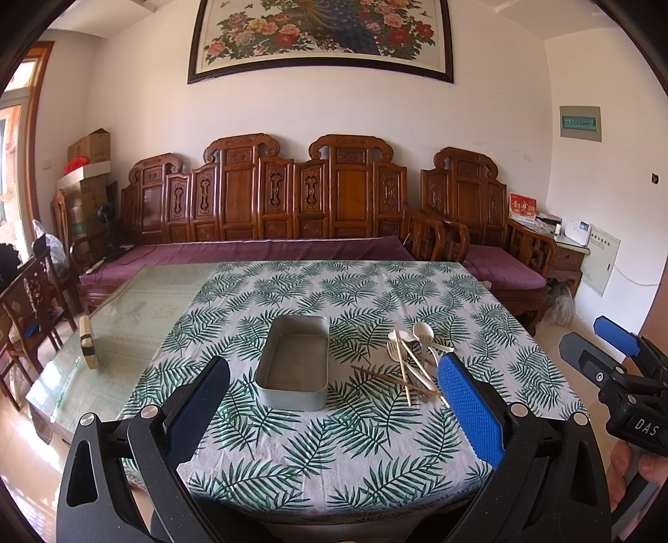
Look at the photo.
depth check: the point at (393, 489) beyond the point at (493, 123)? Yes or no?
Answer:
no
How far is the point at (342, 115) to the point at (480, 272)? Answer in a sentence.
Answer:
They're about 4.0 ft apart.
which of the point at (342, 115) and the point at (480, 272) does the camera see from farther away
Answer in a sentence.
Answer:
The more distant is the point at (342, 115).
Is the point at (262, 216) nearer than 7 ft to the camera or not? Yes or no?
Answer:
yes
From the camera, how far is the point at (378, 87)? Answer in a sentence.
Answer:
It's roughly 4.1 ft from the lens.
